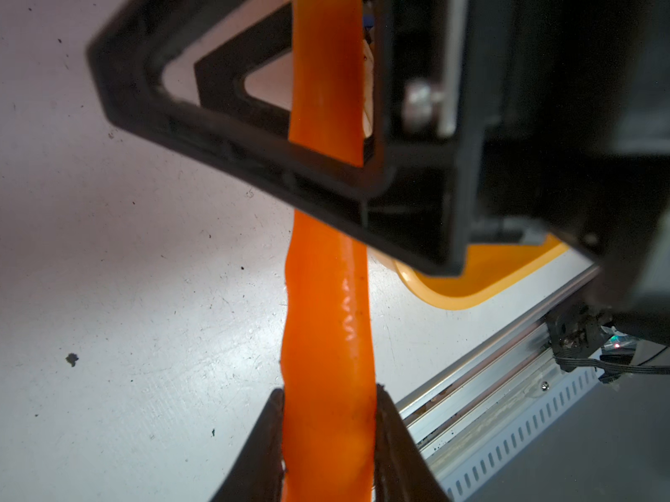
Q: Which lies at a shorter distance from the camera: the held sickle located at (326, 303) or the point at (37, 462)? Reply in plain English.
A: The held sickle located at (326, 303) is in front.
Q: Which object has the greater depth, the point at (104, 189) or the point at (641, 439)? Reply in plain English.
A: Probably the point at (641, 439).
Q: Tell me the distance from the viewpoint to the point at (153, 413). In inches, please. Reply in plain English.
A: Looks like 7 inches.
Q: Could you estimate how far the point at (300, 378) is from the camera? In inches, please. Reply in plain English.
A: About 3 inches.
